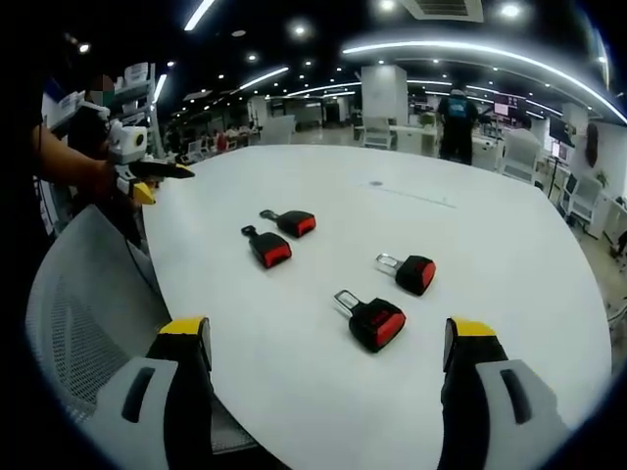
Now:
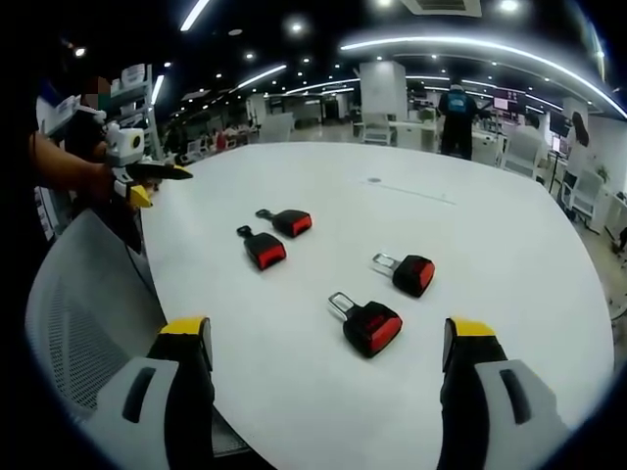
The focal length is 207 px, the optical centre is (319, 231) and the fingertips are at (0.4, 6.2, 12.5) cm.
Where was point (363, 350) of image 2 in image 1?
[369, 344]
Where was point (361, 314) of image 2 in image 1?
[366, 311]
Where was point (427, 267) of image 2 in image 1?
[428, 267]
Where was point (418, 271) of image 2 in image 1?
[420, 271]
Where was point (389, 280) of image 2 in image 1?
[392, 279]
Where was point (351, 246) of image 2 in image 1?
[354, 246]
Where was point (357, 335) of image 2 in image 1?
[363, 330]
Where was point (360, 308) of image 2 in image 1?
[364, 305]
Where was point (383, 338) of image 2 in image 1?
[388, 333]
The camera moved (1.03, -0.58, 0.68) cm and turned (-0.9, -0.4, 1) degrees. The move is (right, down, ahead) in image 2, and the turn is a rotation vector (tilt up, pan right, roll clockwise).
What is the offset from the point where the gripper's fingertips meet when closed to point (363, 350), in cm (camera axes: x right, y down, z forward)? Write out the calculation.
Same point in image 1: (369, 344)
Lens distortion: significant, but it mostly cancels in the depth
With the camera's turn undone = (369, 344) rotated by (0.9, 0.4, -1) degrees = (372, 339)
Shift in y = 339 - 350 = -11 px
Pixels from centre = 339 - 231 = 108 px
Depth = (focal length · move down - pixels from centre · move ahead) / shift = (207 · (-0.58) - 108 · 0.68) / (-11) = (-120.06 - 73.44) / (-11) = -193.5 / (-11) = 17.6 cm
Right of the camera ≈ 4.4 cm
Down from the camera ≈ 11.7 cm
Offset = (right, down, depth) - fingertips = (4.4, 11.7, 17.6) - (0.4, 6.2, 12.5) = (4.0, 5.5, 5.1) cm
Would the fingertips close on that exact spot? no
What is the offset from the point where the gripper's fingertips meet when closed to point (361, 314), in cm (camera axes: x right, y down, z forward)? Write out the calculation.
Same point in image 1: (366, 311)
Lens distortion: small
With the camera's turn undone = (366, 311) rotated by (0.9, 0.4, -1) degrees = (369, 307)
Shift in x = 369 - 361 = 8 px, too small to triangulate
Depth ≈ 20.9 cm
Right of the camera ≈ 4.6 cm
Down from the camera ≈ 9.1 cm
Offset = (right, down, depth) - fingertips = (4.6, 9.1, 20.9) - (0.4, 6.2, 12.5) = (4.2, 2.9, 8.4) cm
Would the fingertips close on that exact spot? no
